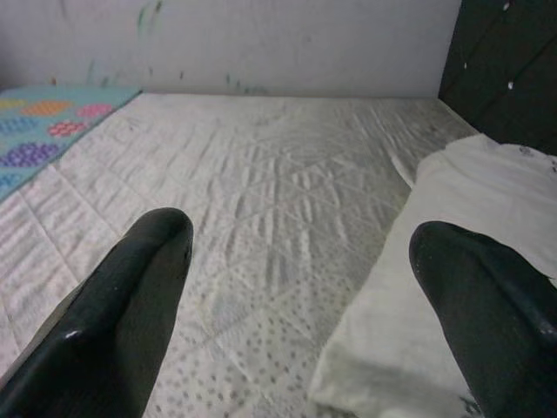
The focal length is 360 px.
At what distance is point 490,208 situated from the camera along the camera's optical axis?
482mm

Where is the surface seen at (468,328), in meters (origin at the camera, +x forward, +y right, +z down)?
(0.077, 0.040, 0.026)

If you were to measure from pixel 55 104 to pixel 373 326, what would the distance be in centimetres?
132.0

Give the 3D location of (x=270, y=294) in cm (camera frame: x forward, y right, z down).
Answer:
(54.6, -2.2, 13.2)

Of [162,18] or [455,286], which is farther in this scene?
[162,18]

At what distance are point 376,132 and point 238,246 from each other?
653 mm

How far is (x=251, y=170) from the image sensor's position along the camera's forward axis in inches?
34.36

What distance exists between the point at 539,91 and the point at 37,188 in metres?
1.19

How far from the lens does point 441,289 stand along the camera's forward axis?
3.49 inches

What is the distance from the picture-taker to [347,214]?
72.9cm

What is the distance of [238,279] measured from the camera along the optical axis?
22.39 inches

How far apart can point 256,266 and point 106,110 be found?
925 mm

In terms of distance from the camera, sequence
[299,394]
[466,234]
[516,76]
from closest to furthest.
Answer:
1. [466,234]
2. [299,394]
3. [516,76]

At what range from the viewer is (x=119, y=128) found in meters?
1.08

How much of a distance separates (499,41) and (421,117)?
0.964ft

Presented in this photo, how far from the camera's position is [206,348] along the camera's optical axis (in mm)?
467

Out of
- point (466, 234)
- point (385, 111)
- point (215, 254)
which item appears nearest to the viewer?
point (466, 234)

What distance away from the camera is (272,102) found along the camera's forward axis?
4.291 ft

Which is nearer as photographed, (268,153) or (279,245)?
(279,245)

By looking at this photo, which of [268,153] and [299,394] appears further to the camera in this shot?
[268,153]

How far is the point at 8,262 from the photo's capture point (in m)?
0.59

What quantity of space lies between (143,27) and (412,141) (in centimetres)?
103.9

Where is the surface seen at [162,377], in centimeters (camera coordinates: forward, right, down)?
(43.3, -15.0, 20.6)
